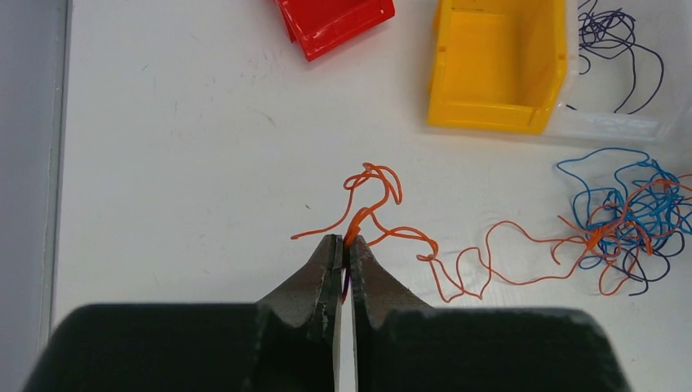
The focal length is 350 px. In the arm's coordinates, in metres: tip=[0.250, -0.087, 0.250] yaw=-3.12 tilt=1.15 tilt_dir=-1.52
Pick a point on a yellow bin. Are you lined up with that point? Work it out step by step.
Yellow bin: at (500, 53)
Where the gripper would land if lowered vertically: (362, 275)
Gap right in the image ≈ 0.171 m
Gap up in the image ≈ 0.259 m
Image right, in the arm's axes = (cos(yaw), sin(yaw)) = (cos(-3.12), sin(-3.12)) = (-1.000, -0.022)
Image up, in the arm's axes = (-sin(yaw), cos(yaw)) = (0.022, -1.000)
Move = gap right · image right + gap up · image up = 0.171 · (-1.000, -0.022) + 0.259 · (0.022, -1.000) = (-0.165, -0.263) m
New position = tip + move = (0.250, -0.087) + (-0.165, -0.263) = (0.085, -0.350) m
Distance to move = √((-0.165)² + (-0.263)²) = 0.310 m
Lined up (within 0.02 m)? 0.310 ≥ 0.02, so no
